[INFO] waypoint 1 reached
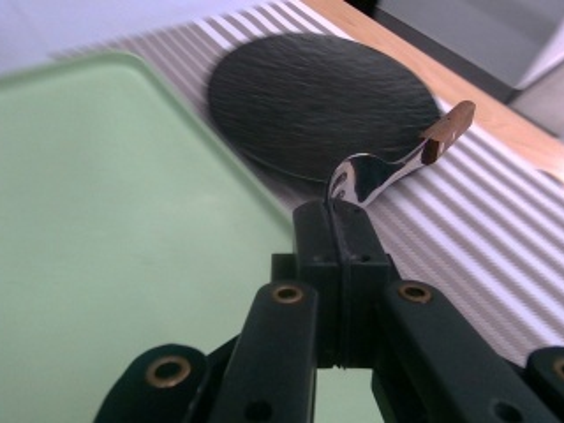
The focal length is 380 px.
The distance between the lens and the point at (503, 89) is 55 inches.
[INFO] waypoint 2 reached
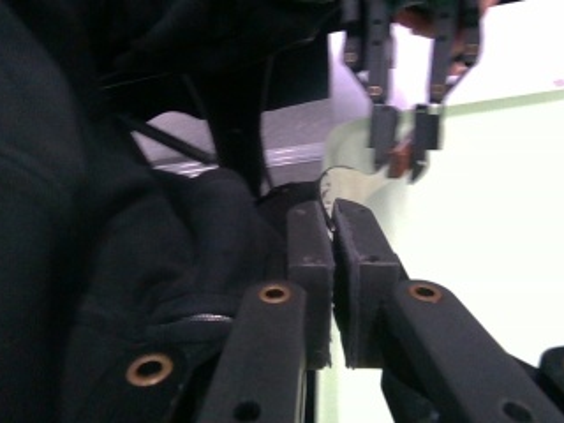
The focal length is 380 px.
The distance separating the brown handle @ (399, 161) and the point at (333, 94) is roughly 9 inches.
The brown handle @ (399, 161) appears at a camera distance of 8 inches.
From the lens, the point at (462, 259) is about 9 inches away.
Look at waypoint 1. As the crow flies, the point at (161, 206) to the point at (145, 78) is 6 inches.
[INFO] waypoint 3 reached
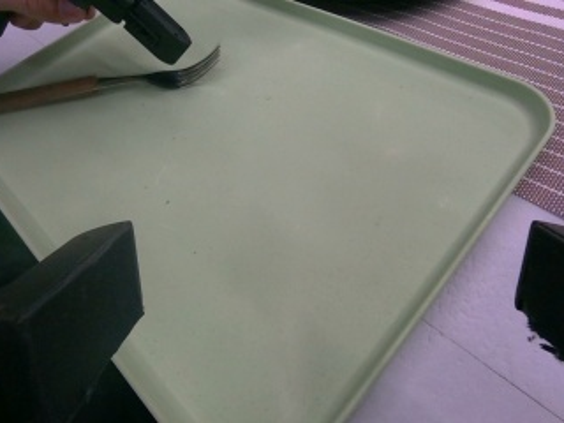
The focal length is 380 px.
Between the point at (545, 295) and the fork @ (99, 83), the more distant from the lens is the fork @ (99, 83).
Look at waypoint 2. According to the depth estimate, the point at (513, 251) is 9 inches from the camera.
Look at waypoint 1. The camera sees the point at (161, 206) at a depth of 10 inches.
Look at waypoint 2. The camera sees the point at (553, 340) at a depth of 7 inches.
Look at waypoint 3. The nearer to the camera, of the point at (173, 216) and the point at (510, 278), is the point at (510, 278).
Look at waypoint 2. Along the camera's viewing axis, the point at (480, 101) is 13 inches out.
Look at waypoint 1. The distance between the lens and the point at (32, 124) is 12 inches.
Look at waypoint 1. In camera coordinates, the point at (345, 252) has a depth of 3 inches.
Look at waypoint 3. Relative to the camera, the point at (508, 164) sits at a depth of 8 inches.
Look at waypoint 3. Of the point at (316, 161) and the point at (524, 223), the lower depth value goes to the point at (524, 223).
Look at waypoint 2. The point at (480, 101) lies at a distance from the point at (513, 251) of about 6 inches.
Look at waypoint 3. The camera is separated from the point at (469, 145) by 9 inches.
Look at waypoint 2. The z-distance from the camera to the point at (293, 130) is 60 inches.
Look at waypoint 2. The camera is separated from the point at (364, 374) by 8 inches.
